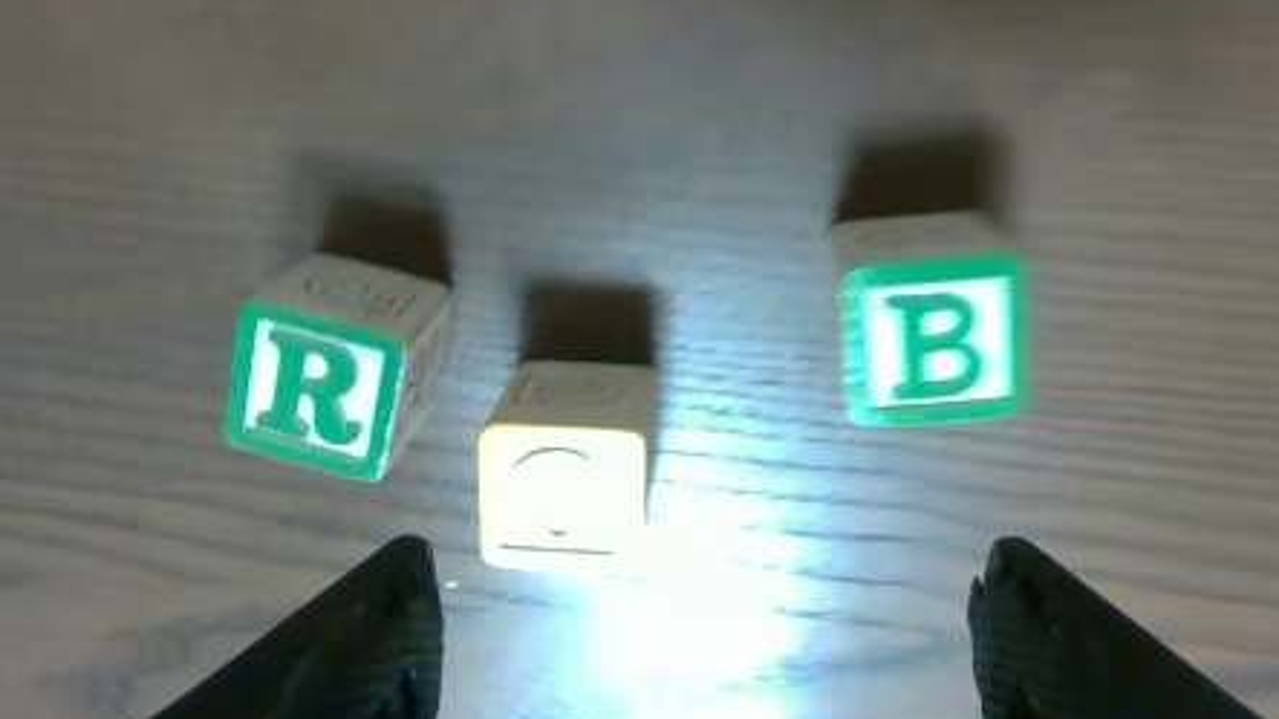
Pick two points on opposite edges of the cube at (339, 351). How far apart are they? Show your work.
True span ≈ 3.9 cm
Endpoints: (311, 466), (361, 264)
Span in the image = √((361 - 311)² + (466 - 264)²) = 208 px
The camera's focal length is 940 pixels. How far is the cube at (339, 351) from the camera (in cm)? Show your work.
Distance from the camera = focal length · true span / span in the image = 940 · 3.9 / 208 = 17.6 cm
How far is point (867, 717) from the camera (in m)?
0.22
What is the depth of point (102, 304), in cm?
19.5
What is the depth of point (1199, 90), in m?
0.18
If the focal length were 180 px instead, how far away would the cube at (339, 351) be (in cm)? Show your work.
Distance from the camera = focal length · true span / span in the image = 180 · 3.9 / 208 = 3.4 cm
